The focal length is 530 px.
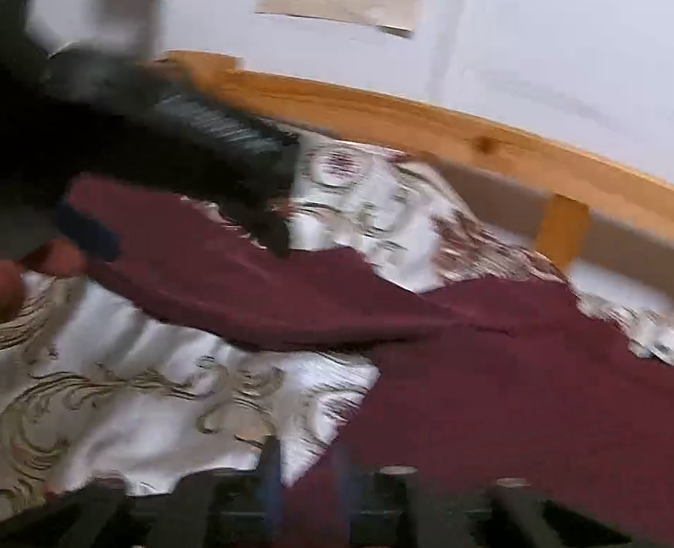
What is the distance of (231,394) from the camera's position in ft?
1.13

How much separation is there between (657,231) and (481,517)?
0.50 m

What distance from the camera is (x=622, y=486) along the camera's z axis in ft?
0.89

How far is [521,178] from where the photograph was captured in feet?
1.75

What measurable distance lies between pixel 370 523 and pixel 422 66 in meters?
0.63

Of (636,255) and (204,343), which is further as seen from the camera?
(636,255)

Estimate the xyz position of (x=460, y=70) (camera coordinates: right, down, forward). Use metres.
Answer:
(0.153, -0.254, 0.603)

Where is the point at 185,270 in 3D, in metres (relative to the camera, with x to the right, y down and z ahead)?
(-0.118, -0.004, 0.400)

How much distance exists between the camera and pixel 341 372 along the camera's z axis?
1.216 ft

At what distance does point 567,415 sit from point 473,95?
0.42 metres

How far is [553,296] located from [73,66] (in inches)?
17.40

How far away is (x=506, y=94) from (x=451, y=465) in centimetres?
46.4

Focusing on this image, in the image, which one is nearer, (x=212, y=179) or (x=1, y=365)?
(x=212, y=179)

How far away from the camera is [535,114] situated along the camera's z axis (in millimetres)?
570

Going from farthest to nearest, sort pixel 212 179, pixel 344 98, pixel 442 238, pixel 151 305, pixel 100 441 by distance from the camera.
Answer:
pixel 344 98, pixel 442 238, pixel 151 305, pixel 100 441, pixel 212 179

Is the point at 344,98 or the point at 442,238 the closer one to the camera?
the point at 442,238

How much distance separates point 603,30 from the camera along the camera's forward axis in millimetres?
506

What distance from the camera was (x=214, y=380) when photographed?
356mm

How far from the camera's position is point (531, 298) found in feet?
1.50

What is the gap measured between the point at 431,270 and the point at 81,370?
1.110 ft

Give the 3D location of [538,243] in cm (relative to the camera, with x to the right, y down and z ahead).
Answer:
(22.0, -3.6, 54.1)

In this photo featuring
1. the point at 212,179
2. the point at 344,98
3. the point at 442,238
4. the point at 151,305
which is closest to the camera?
the point at 212,179

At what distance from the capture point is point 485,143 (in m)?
0.55
